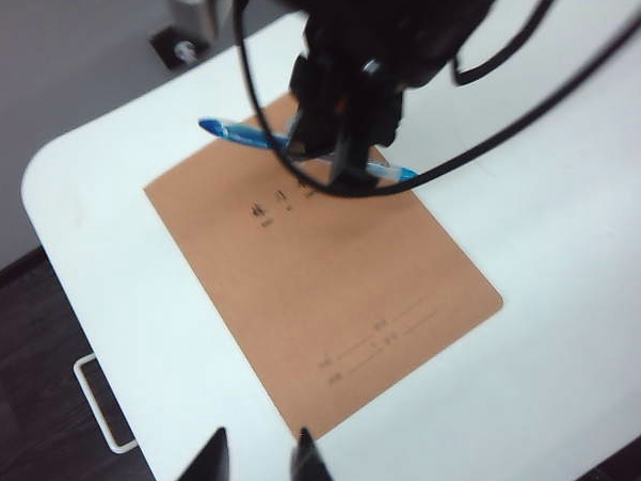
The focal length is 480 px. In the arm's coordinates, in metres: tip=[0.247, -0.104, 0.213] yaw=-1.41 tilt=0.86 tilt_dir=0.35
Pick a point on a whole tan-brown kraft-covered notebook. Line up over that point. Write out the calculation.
Whole tan-brown kraft-covered notebook: at (321, 278)
Spot straight below the gripper: (373, 429)
Error right in the picture ≈ -0.036 m
Error up in the picture ≈ 0.108 m
Picture right, in the arm's axes = (cos(yaw), sin(yaw)) = (cos(-1.41), sin(-1.41)) = (0.160, -0.987)
Picture up, in the arm's axes = (-sin(yaw), cos(yaw)) = (0.987, 0.160)
Move = error right · picture right + error up · picture up = -0.036 · (0.160, -0.987) + 0.108 · (0.987, 0.160) = (0.101, 0.053) m
Target = tip + move = (0.247, -0.104) + (0.101, 0.053) = (0.348, -0.051) m
Length of the move = √(0.101² + 0.053²) = 0.114 m
Lined up before the move (within 0.02 m)? 0.114 ≥ 0.02, so no
